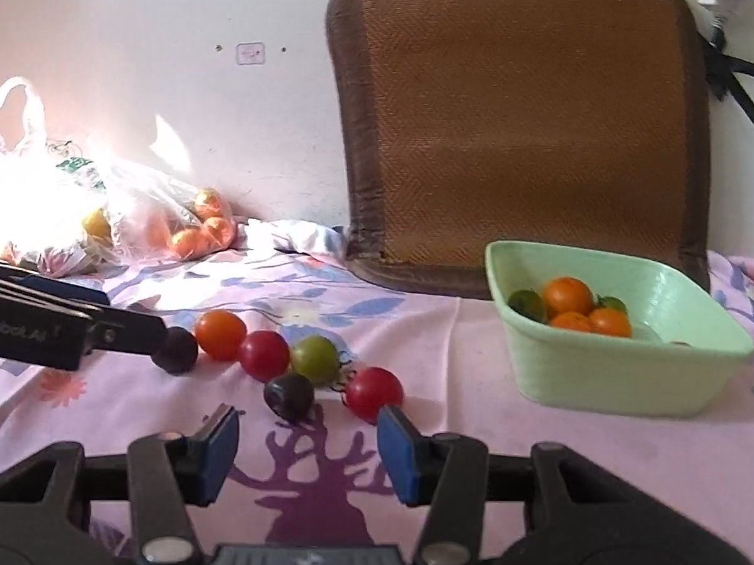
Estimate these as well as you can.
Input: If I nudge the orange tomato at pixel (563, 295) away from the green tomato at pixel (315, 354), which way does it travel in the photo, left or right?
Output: Right.
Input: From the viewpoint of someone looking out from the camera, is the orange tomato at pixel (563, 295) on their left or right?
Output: Right.
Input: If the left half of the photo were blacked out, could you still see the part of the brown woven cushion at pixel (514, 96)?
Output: Yes.
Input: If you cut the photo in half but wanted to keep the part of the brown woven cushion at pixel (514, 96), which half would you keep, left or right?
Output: Right.
